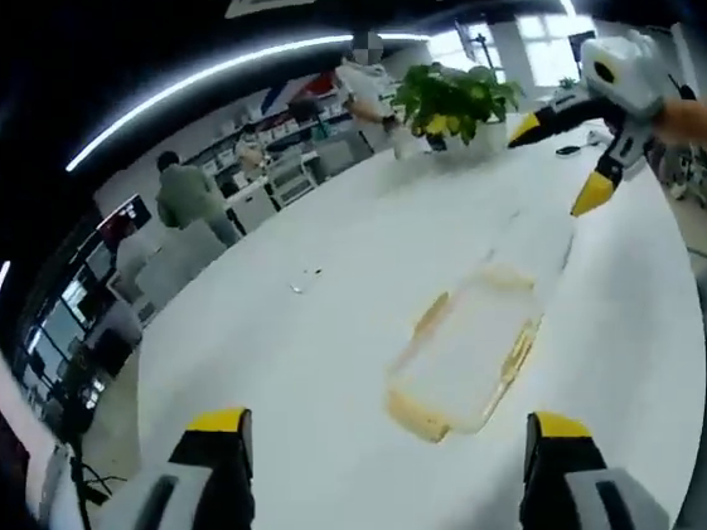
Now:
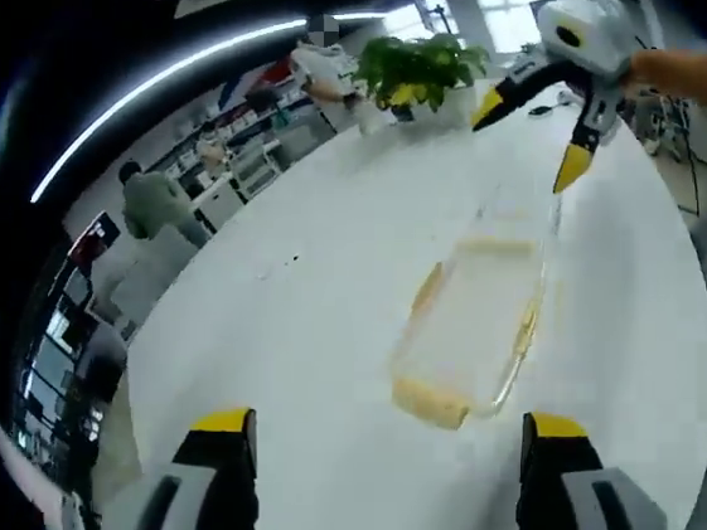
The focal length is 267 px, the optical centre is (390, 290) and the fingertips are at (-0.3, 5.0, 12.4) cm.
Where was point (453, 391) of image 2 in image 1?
[439, 410]
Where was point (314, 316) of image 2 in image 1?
[327, 327]
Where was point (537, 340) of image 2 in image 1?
[524, 371]
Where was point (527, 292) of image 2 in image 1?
[520, 327]
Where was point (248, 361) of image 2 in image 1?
[258, 360]
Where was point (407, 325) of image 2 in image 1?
[408, 346]
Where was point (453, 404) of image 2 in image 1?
[436, 421]
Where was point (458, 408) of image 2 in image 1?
[439, 425]
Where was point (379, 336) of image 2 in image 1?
[382, 353]
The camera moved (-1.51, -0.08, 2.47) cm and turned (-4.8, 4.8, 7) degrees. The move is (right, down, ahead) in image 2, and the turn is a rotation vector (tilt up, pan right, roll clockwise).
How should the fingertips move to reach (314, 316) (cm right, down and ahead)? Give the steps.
In image 1: (327, 327)
Lens distortion: small
Without the rotation = (327, 327) rotated by (4.8, -4.8, -7) degrees = (307, 314)
Parallax in x = 307 - 314 = -7 px, too small to triangulate
Depth ≈ 31.8 cm
Right of the camera ≈ -9.3 cm
Down from the camera ≈ 3.2 cm
From the fingertips = (right, down, depth) - fingertips = (-9.3, 3.2, 31.8) - (-0.3, 5.0, 12.4) = (-9.0, -1.8, 19.4) cm
Is that point where the fingertips would close? no
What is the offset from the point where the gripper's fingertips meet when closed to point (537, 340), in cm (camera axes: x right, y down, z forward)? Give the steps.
In image 1: (524, 371)
Lens distortion: large, but it has little effect on this depth
Without the rotation = (524, 371) rotated by (4.8, -4.8, -7) degrees = (502, 330)
Parallax in x = 502 - 537 = -35 px
Pixels from centre = 502 - 390 = 112 px
Depth = (focal length · move right - pixels from centre · move ahead) / parallax = (267 · (-1.51) - 112 · 2.47) / (-35) = (-403.17 - 276.64) / (-35) = -679.81 / (-35) = 19.4 cm
Right of the camera ≈ 12.2 cm
Down from the camera ≈ 4.1 cm
From the fingertips = (right, down, depth) - fingertips = (12.2, 4.1, 19.4) - (-0.3, 5.0, 12.4) = (12.5, -0.9, 7.0) cm
Is that point where the fingertips would close? no
